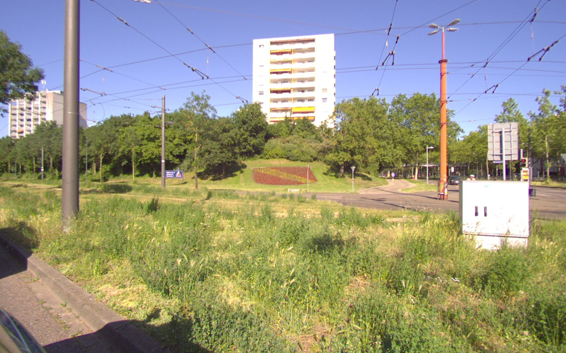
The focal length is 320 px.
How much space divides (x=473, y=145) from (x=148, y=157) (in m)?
65.0

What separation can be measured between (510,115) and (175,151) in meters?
56.9

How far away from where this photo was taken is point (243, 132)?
51.6 metres

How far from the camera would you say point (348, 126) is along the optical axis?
44452 millimetres

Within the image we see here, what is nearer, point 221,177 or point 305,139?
point 221,177

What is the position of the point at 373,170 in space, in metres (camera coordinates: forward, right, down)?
(61.02, 16.99, -1.03)

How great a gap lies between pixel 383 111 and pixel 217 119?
5607 centimetres

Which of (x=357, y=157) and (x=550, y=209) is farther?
(x=357, y=157)

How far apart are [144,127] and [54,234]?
168 feet

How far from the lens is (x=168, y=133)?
54290 mm

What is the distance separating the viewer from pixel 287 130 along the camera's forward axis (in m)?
63.3

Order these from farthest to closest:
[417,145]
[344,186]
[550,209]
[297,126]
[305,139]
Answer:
[417,145] > [297,126] > [305,139] > [344,186] > [550,209]

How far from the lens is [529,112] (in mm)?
47578

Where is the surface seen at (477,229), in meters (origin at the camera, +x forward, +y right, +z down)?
(6.71, 3.94, 1.05)

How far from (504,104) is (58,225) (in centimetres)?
6564

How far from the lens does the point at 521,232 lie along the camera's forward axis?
6.49 metres

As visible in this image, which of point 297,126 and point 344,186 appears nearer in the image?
point 344,186

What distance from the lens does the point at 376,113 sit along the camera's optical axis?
75212 millimetres

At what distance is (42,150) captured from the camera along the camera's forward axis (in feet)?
186

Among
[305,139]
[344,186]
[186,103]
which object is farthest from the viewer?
[305,139]

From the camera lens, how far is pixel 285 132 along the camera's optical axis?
2346 inches

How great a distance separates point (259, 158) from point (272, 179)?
10.2 meters

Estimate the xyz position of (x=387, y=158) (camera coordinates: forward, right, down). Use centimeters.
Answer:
(6748, 2160, -369)
